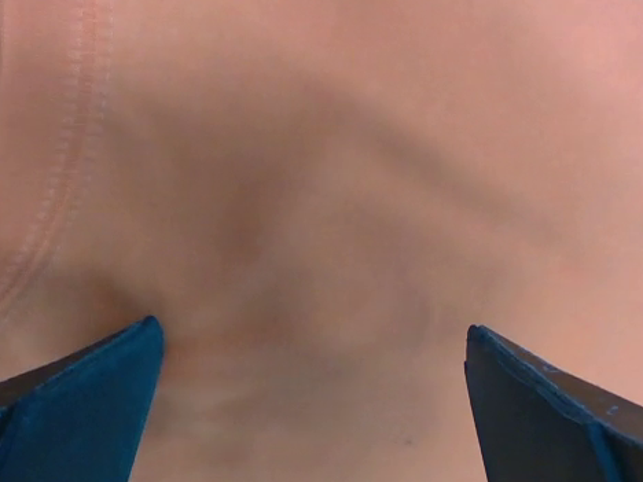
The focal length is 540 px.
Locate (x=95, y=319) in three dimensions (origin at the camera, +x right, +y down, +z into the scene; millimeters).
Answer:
(-62, 21, 146)

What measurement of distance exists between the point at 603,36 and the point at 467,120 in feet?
0.17

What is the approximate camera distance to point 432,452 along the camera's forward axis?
20.4 cm

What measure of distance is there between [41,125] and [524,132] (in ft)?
0.45

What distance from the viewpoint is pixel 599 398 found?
91 millimetres

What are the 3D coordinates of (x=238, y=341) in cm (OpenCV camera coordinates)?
(-2.5, 3.0, 16.2)

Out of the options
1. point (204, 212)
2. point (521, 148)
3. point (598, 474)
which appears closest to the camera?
point (598, 474)

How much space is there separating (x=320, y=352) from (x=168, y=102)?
8.8 centimetres

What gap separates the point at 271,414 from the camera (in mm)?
174

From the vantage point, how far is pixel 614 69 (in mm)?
176

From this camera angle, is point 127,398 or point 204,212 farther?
point 204,212

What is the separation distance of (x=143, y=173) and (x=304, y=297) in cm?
5.9

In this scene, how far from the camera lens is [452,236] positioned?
17.5 centimetres

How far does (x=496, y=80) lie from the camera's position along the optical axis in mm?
163

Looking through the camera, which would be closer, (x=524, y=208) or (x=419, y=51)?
(x=419, y=51)

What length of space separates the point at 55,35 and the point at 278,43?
0.169 ft

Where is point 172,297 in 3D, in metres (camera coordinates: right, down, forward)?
(-0.042, 0.016, 0.151)

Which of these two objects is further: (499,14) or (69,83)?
(499,14)

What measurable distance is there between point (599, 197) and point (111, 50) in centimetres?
16.4

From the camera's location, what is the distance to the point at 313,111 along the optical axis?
0.15 m

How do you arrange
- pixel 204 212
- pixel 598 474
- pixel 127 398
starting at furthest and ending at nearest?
pixel 204 212 > pixel 127 398 > pixel 598 474

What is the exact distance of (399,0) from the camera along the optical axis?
0.15 meters

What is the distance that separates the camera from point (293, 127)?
0.484ft
